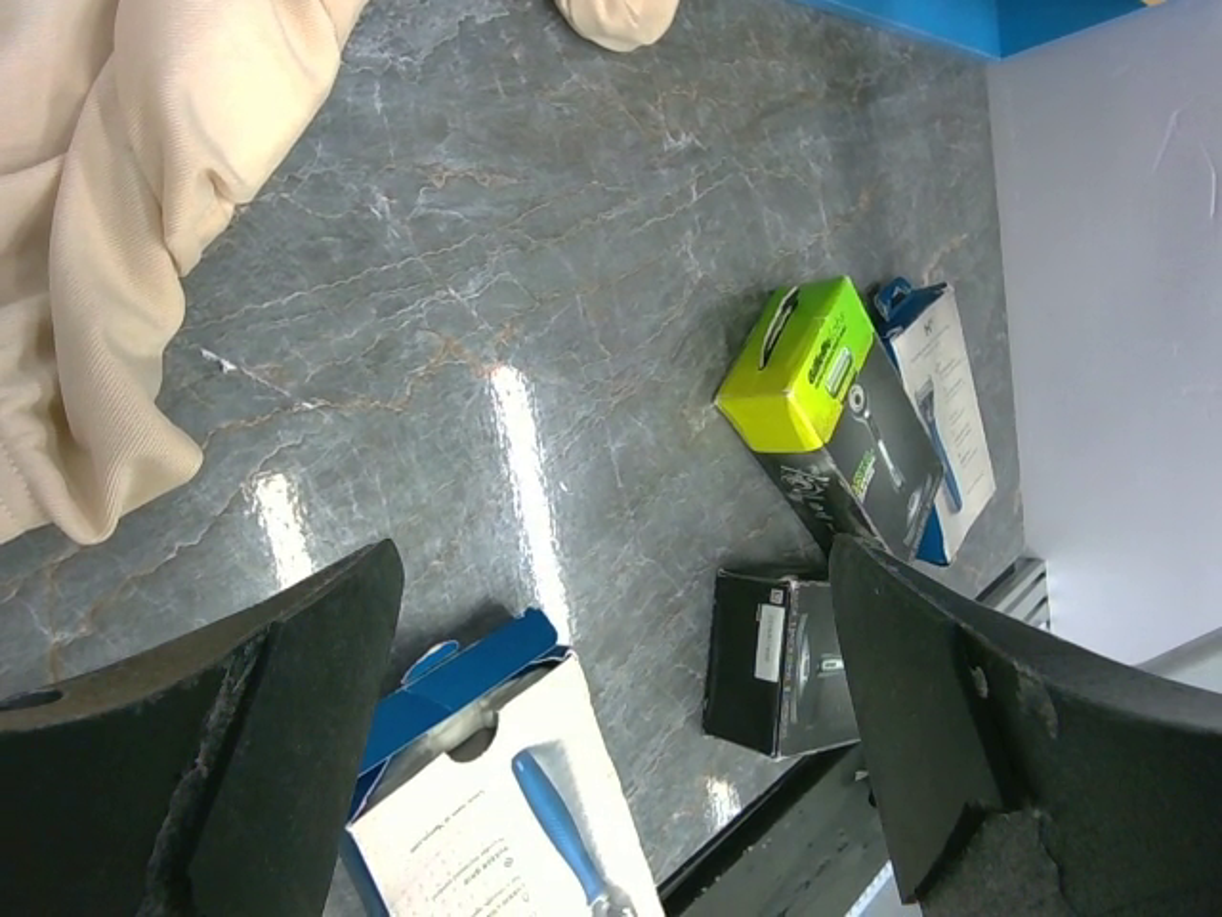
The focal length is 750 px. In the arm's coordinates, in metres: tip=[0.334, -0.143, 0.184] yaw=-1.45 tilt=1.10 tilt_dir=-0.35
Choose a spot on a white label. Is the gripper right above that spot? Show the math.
White label: pixel (770, 639)
Spot straight below the gripper: (306, 524)
Offset right in the image ≈ 0.236 m
Offset up in the image ≈ -0.070 m
Image right, in the arm's axes = (cos(yaw), sin(yaw)) = (cos(-1.45), sin(-1.45)) = (0.121, -0.993)
Image up, in the arm's axes = (-sin(yaw), cos(yaw)) = (0.993, 0.121)
Move = offset right × image right + offset up × image up = 0.236 × (0.121, -0.993) + (-0.070) × (0.993, 0.121) = (-0.041, -0.243) m
Target = tip + move = (0.334, -0.143) + (-0.041, -0.243) = (0.293, -0.386) m
Distance to move = √((-0.041)² + (-0.243)²) = 0.246 m
Lined up (within 0.02 m)? 0.246 ≥ 0.02, so no
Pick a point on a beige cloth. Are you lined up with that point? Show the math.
Beige cloth: pixel (149, 113)
Spot straight below the gripper: (306, 524)
Offset right in the image ≈ -0.061 m
Offset up in the image ≈ 0.120 m
Image right, in the arm's axes = (cos(yaw), sin(yaw)) = (cos(-1.45), sin(-1.45)) = (0.121, -0.993)
Image up, in the arm's axes = (-sin(yaw), cos(yaw)) = (0.993, 0.121)
Move = offset right × image right + offset up × image up = -0.061 × (0.121, -0.993) + 0.120 × (0.993, 0.121) = (0.112, 0.075) m
Target = tip + move = (0.334, -0.143) + (0.112, 0.075) = (0.446, -0.068) m
Distance to move = √(0.112² + 0.075²) = 0.135 m
Lined up (within 0.02 m)? 0.135 ≥ 0.02, so no
